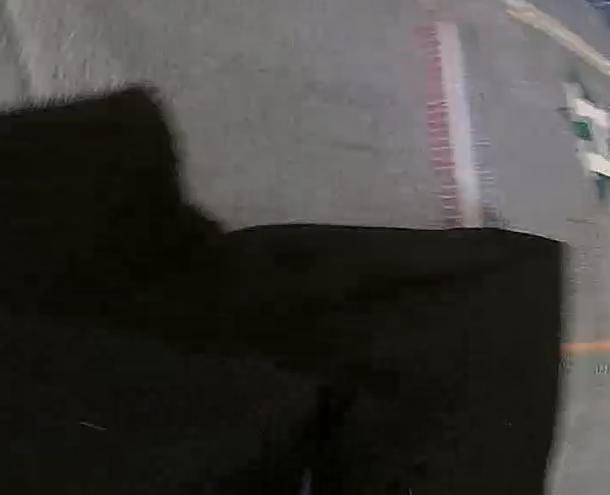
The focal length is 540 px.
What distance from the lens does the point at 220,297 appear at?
0.136 metres

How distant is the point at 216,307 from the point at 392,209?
79 millimetres

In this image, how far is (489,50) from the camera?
24.1 centimetres

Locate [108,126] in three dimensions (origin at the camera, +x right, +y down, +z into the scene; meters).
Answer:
(-0.051, -0.033, 0.131)

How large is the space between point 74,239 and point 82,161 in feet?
0.065

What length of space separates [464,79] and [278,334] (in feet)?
0.500

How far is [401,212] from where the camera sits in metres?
0.188

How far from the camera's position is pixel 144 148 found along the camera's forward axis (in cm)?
13.6

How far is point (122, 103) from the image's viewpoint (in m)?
0.139

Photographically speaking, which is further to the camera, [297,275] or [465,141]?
[465,141]

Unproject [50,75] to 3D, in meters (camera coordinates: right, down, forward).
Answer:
(-0.071, -0.050, 0.132)

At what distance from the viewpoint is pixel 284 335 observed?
138mm

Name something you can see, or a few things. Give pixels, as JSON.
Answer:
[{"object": "black pants", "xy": [25, 365]}]

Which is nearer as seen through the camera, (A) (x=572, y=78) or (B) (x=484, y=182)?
(B) (x=484, y=182)

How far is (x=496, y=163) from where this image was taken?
22.4 cm

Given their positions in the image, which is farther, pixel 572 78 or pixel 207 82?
pixel 572 78

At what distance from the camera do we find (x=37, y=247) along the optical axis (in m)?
0.115

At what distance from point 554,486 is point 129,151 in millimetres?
234
